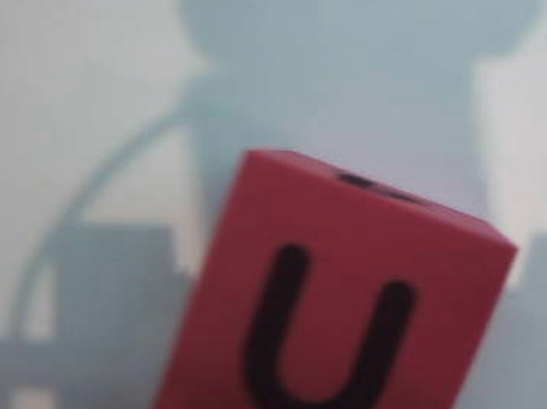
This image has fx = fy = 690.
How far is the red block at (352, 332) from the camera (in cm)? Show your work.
True span ≈ 4.9 cm
Edge pixels: (202, 276), (465, 375)
Span in the image = √((465 − 202)² + (375 − 276)²) = 281 px
Depth = focal length × true span / span in the image = 690 × 4.9 / 281 = 12.0 cm
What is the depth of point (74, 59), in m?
0.17
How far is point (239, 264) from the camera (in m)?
0.12
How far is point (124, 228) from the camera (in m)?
0.17
